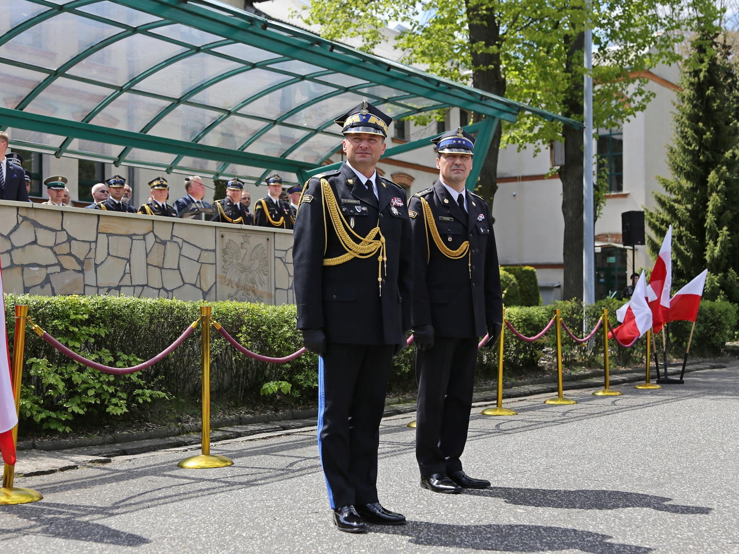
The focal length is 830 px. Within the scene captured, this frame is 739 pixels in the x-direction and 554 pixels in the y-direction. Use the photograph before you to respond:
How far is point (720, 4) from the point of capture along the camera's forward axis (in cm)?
3211

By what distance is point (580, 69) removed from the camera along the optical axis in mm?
16925

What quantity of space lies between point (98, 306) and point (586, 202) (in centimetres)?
1138

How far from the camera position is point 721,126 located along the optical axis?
2653 centimetres

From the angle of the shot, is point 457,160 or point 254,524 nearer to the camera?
point 254,524

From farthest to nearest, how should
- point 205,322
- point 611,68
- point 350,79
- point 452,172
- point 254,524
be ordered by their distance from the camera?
point 611,68 → point 350,79 → point 205,322 → point 452,172 → point 254,524

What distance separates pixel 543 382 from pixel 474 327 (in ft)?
24.6

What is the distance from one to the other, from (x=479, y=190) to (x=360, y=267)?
1347 cm

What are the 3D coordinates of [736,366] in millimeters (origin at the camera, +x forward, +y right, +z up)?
(16323, 7222, -1759)

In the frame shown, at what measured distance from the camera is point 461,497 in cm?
511

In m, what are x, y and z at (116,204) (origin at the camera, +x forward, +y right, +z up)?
(12.33, -3.78, 1.09)

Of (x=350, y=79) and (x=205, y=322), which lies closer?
(x=205, y=322)

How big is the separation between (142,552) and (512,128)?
59.8 feet

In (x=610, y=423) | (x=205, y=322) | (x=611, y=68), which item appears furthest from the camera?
(x=611, y=68)

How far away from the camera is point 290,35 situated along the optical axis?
32.8ft

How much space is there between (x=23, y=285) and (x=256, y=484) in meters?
4.68

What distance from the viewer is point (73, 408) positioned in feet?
22.9

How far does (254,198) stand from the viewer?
73.7 ft

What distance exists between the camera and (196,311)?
823 cm

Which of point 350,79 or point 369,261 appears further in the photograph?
point 350,79

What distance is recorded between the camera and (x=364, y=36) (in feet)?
67.8

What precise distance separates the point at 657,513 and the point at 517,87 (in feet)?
49.7

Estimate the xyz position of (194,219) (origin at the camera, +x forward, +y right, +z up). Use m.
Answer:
(11.20, -2.38, 0.78)
